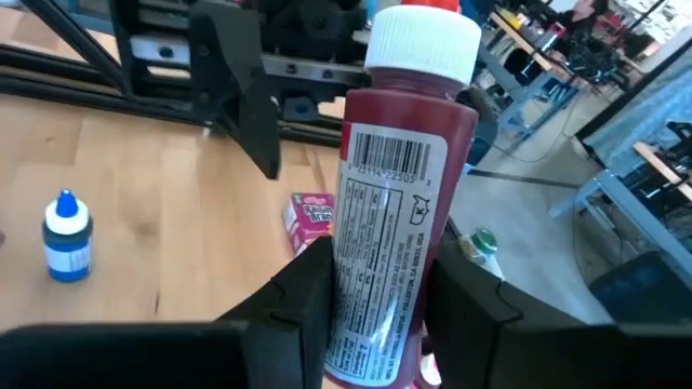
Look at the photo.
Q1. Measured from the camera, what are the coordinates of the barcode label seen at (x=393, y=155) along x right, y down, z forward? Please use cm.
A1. (1.1, -0.8, 8.0)

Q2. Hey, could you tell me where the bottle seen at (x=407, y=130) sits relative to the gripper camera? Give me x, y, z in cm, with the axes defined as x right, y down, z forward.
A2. (1.4, -1.4, 7.8)

